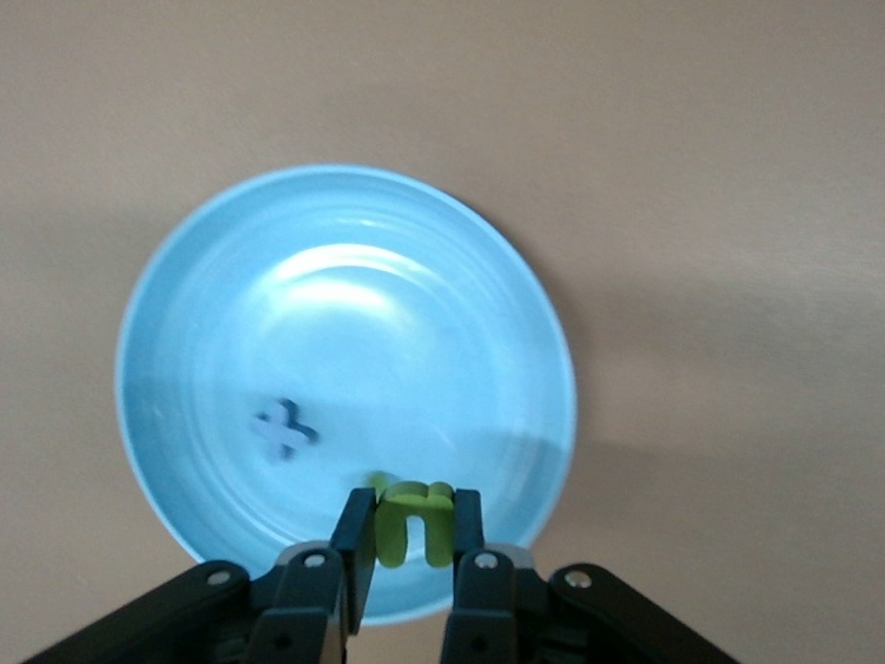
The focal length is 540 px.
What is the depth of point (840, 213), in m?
0.22
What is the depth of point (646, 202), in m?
0.23
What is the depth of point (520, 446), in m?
0.23
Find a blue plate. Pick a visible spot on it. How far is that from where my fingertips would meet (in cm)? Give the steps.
Where the fingertips would meet: pixel (413, 540), depth ≈ 16.4 cm
Blue plate: pixel (333, 328), depth ≈ 24.3 cm
Ahead = object depth − fingertip depth = 24.3 − 16.4 = 7.9 cm
Right of the fingertips ≈ -4.1 cm
Down from the fingertips ≈ -6.7 cm
Straight-line distance = √(ahead² + right² + down²) = √(7.9² + (-4.1)² + (-6.7)²) = 11.1 cm
